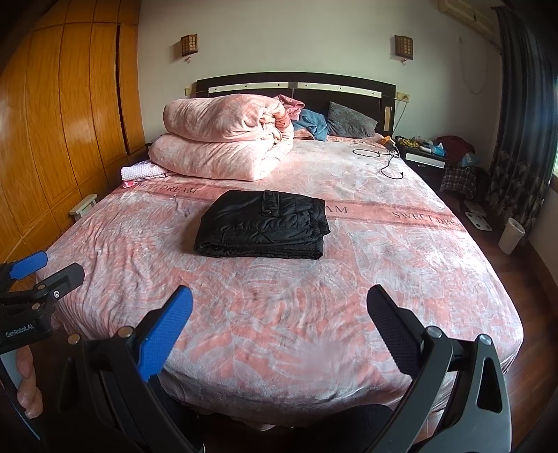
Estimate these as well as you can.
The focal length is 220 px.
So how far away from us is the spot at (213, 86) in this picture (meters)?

Approx. 1.849 m

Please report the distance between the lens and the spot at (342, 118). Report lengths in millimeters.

Approx. 1669 mm

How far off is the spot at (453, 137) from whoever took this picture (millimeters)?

Approx. 1559 mm

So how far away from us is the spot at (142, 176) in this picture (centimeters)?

Approx. 105.0 cm

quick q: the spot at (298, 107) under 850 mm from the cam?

Nope

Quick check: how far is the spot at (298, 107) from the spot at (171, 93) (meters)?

Approx. 1.614 m

